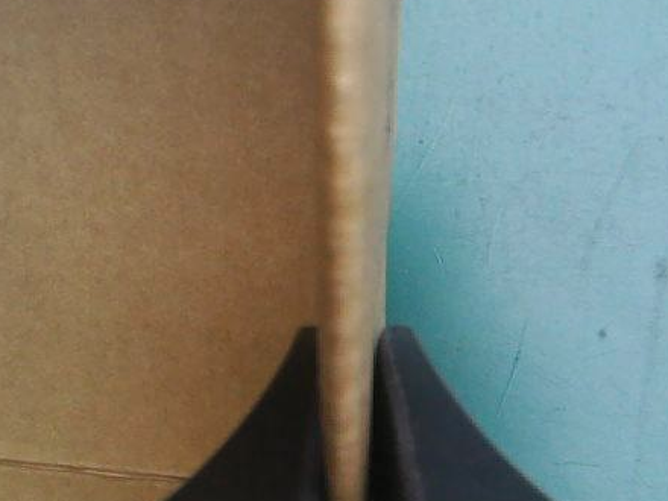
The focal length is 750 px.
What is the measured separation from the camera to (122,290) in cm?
19.0

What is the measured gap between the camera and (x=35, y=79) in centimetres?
17.4

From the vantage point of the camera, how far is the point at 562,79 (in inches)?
13.49

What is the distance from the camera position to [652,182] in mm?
331

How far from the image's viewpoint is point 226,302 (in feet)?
0.615

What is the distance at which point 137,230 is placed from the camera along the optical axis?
7.24 inches

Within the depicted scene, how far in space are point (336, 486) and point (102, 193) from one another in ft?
0.363

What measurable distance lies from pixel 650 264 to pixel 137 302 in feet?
0.759

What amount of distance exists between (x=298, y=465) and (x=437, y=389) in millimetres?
24

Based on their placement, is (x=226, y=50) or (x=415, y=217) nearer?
(x=226, y=50)

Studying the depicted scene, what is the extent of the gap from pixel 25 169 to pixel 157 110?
3.7cm

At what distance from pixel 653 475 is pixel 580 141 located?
0.472ft

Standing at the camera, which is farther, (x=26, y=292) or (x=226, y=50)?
(x=26, y=292)

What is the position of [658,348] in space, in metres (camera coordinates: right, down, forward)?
(0.137, 0.041, 0.323)

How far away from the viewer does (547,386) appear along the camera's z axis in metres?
0.328

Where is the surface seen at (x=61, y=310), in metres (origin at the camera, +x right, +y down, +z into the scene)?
(-0.069, 0.015, 0.194)

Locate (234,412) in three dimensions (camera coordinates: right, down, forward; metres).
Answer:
(-0.026, 0.041, 0.199)

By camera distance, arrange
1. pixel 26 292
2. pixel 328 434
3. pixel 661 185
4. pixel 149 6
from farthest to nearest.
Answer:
pixel 661 185, pixel 26 292, pixel 149 6, pixel 328 434

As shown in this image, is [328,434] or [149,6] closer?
[328,434]

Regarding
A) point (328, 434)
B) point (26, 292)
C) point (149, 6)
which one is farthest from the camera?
point (26, 292)

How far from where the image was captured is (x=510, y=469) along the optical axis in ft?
0.272

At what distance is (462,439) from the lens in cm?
8.8

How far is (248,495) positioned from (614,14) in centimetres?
33.0
